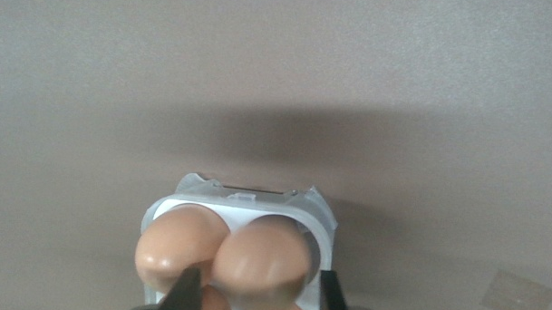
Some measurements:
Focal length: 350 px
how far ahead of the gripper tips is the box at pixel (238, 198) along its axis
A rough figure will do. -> about 1 in
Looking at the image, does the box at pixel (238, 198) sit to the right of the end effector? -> nope
